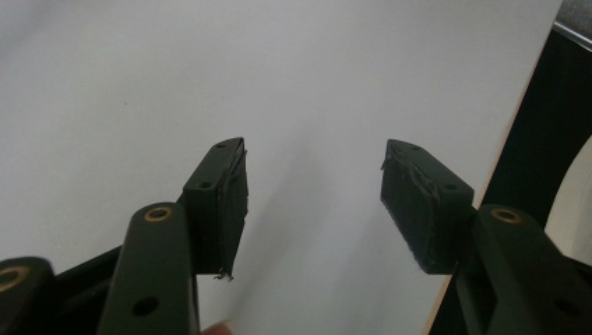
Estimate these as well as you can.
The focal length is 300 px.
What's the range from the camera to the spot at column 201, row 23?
17.6 centimetres.
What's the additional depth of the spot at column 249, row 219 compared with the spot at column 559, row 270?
9.0 centimetres.
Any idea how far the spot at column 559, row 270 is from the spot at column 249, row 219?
11.5 centimetres.
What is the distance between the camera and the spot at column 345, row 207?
15.3 centimetres.
